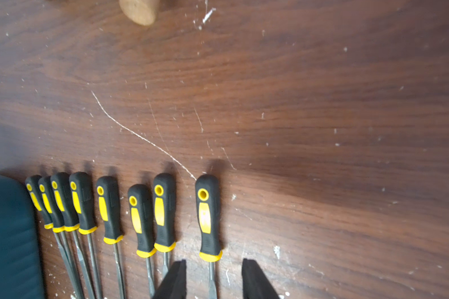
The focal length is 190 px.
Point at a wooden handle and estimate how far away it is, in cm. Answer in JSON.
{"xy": [138, 6], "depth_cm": 11.6}
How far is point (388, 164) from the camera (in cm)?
10.7
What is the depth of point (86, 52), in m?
0.18
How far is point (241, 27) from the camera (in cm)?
12.6
